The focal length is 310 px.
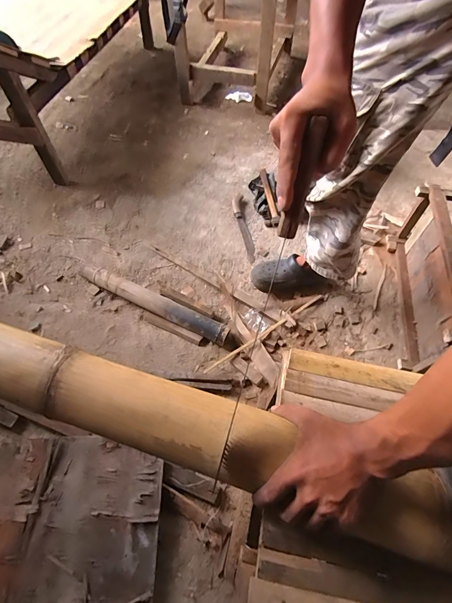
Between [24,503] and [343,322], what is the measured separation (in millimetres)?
999

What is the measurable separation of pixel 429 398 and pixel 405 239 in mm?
1113

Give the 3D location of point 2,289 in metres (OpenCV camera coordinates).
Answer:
(-0.745, -0.042, 1.047)

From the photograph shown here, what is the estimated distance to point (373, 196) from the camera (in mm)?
676

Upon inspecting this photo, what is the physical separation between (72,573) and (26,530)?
0.143 metres

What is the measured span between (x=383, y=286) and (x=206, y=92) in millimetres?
1463

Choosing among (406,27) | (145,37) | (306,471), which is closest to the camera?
(306,471)

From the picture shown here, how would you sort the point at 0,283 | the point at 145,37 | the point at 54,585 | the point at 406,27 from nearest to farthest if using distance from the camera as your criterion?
the point at 406,27 < the point at 54,585 < the point at 0,283 < the point at 145,37

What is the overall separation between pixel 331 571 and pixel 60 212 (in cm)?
139.7

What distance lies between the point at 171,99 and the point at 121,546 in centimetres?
200.6

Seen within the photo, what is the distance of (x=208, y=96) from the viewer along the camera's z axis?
5.746 feet

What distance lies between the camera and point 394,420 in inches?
10.04

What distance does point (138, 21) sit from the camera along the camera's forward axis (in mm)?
2042

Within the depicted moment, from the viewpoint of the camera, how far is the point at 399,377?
50.8 cm

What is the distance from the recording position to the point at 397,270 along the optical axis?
1.132m

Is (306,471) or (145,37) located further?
(145,37)

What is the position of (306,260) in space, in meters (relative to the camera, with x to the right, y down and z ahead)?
(0.259, -0.132, 1.007)

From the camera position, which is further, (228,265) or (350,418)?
(228,265)

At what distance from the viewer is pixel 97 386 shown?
0.405 meters

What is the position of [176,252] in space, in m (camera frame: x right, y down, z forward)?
(-0.187, -0.184, 1.182)

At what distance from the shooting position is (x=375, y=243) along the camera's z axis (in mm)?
1191

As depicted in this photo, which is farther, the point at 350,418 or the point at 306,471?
the point at 350,418

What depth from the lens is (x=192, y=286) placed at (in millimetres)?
1108
